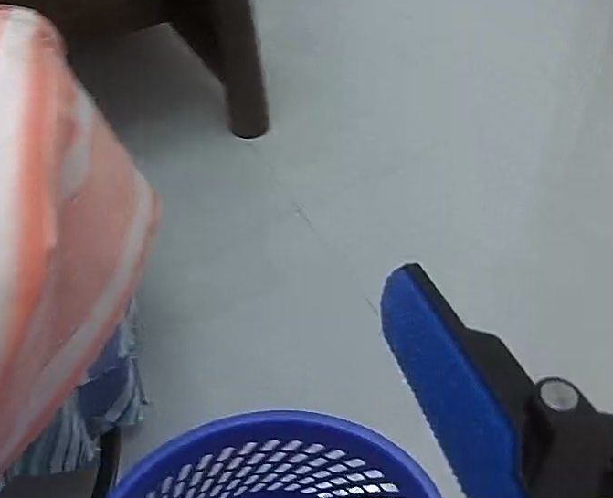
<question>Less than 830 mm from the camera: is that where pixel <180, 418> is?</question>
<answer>Yes</answer>
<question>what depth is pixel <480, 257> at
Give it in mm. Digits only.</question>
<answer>823</answer>
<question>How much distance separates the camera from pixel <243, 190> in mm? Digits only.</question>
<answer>902</answer>
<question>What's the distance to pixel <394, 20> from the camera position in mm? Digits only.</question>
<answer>1259</answer>
